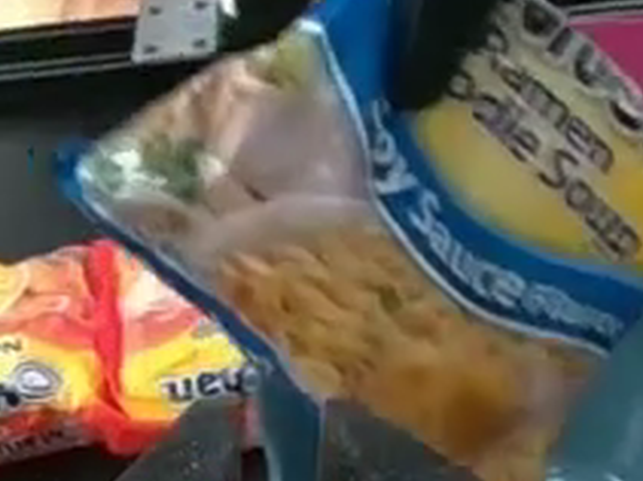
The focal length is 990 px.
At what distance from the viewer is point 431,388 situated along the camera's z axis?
19.0cm

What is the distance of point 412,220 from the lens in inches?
7.30

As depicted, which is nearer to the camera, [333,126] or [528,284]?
[333,126]

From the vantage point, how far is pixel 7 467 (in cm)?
37.9

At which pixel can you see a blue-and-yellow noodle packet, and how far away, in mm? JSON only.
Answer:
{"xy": [422, 229], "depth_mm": 186}

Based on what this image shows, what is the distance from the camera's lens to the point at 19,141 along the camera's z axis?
561 millimetres

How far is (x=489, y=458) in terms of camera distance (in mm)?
198

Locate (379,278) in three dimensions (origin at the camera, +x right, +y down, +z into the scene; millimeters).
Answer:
(10, 7, 184)

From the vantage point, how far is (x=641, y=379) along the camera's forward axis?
343mm

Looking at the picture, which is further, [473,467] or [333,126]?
[473,467]

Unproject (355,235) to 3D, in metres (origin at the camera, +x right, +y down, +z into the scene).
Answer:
(0.005, -0.001, 0.182)

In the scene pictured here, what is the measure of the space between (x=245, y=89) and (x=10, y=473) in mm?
258

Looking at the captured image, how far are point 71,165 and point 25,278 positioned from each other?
0.822 feet

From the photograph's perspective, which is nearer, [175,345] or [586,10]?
[175,345]

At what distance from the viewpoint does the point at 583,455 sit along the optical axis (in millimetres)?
362

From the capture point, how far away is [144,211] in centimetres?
18.0

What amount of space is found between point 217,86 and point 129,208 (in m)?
0.03

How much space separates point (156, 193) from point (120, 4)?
0.55 metres
